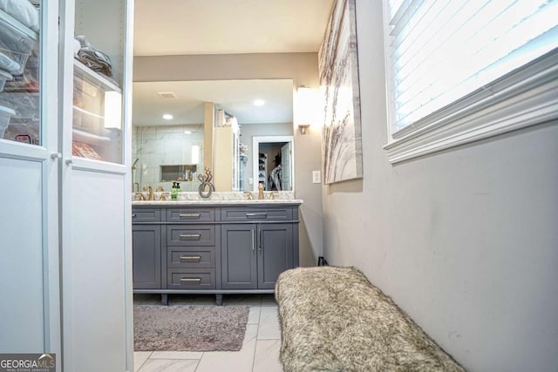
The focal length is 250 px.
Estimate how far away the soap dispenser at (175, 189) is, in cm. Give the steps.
Edge pixels: (176, 182), (172, 200)
Actual size: about 20.2 cm
Size in the image = sqrt((176 - 172)^2 + (200 - 182)^2) = 18 px
Distance from the camera = focal length * actual size / size in the image = 250 * 20.2 / 18 = 280.6 cm
